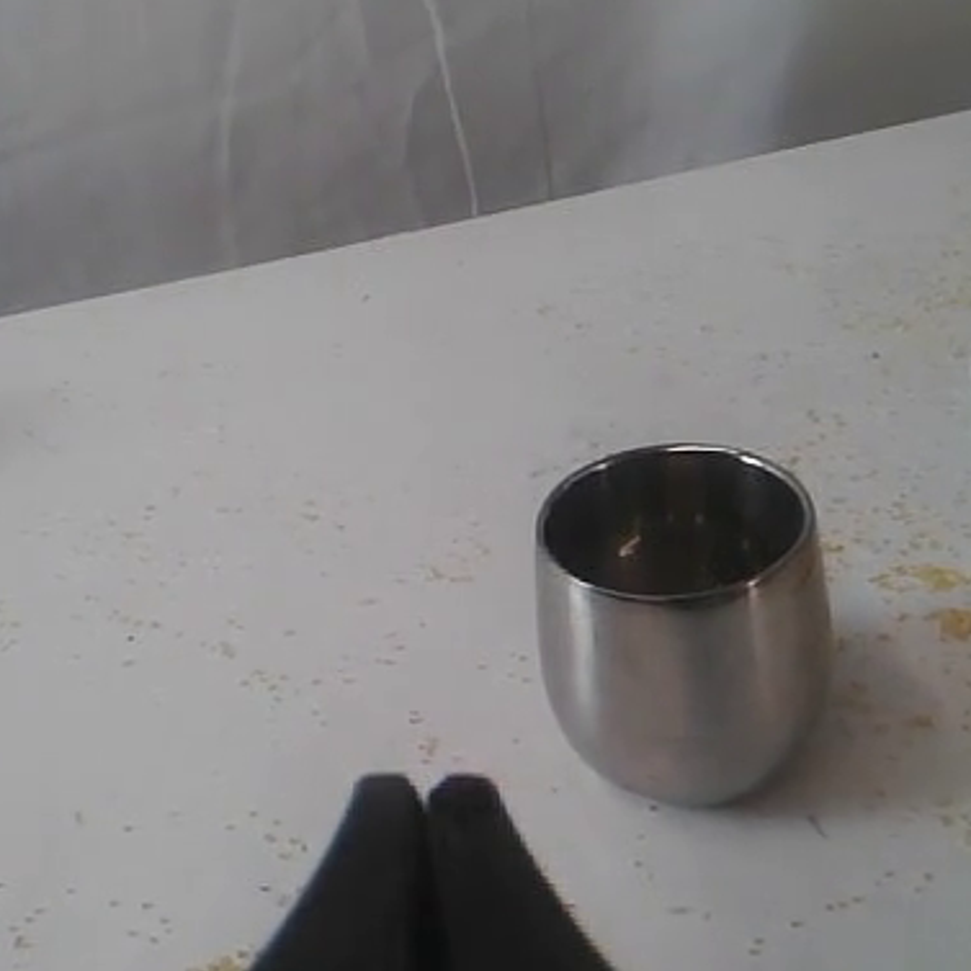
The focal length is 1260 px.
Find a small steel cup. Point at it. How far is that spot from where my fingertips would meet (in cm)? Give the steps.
Where the fingertips would meet: at (423, 868), depth ≈ 12.0 cm
Small steel cup: at (647, 537), depth ≈ 34.2 cm
Ahead = object depth - fingertip depth = 34.2 - 12.0 = 22.2 cm
Right of the fingertips ≈ 6.3 cm
Down from the fingertips ≈ -3.0 cm
Straight-line distance = √(ahead² + right² + down²) = √(22.2² + 6.3² + (-3.0)²) = 23.3 cm
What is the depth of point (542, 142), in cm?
76.7
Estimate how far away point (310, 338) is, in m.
0.61
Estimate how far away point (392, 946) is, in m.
0.09
